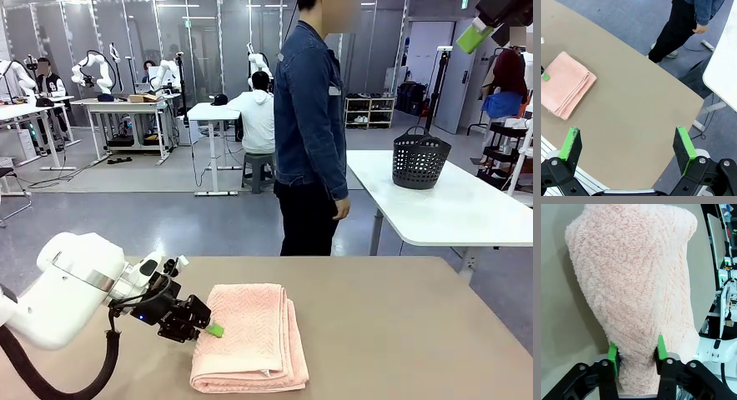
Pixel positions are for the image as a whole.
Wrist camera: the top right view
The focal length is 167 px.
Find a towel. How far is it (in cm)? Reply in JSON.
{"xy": [564, 82], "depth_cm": 68.9}
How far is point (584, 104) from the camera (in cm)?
73.0
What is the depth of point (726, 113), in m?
1.70
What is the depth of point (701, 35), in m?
2.02
